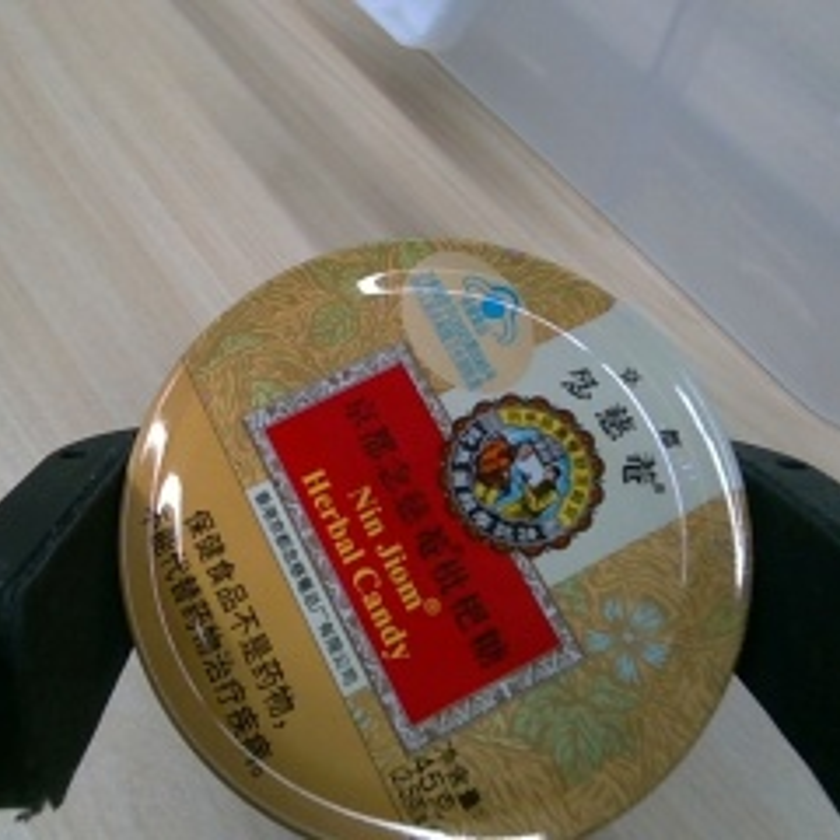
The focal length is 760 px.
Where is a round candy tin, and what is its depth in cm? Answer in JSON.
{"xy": [439, 551], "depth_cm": 7.2}
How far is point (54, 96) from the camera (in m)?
0.21
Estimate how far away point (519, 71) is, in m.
0.21
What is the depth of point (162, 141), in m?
0.21
